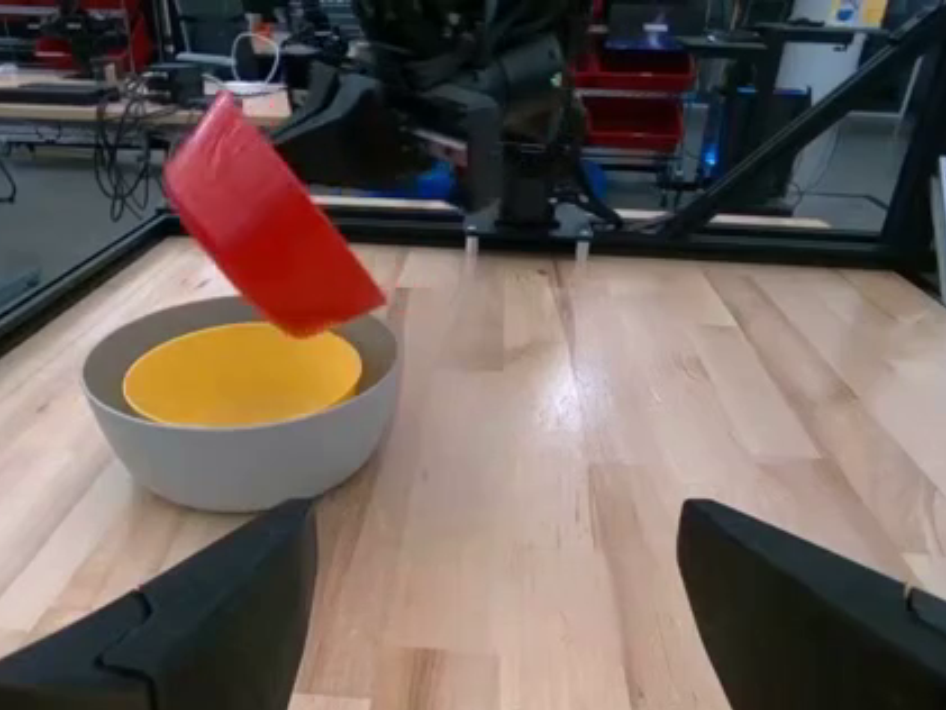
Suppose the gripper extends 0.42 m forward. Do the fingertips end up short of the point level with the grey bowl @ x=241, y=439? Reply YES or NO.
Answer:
NO.
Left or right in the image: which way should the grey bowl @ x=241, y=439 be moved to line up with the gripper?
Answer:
Right.
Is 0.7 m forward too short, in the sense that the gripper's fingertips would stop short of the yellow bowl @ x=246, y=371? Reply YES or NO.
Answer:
NO.
